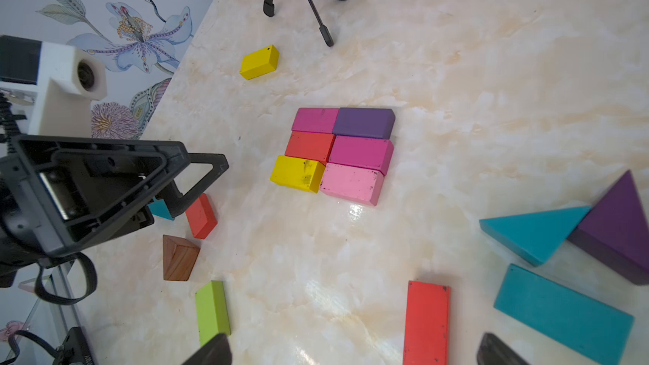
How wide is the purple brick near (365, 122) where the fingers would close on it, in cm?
3.0 centimeters
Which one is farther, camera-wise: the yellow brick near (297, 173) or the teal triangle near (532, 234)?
the yellow brick
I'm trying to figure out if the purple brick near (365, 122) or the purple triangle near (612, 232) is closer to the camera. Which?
the purple triangle
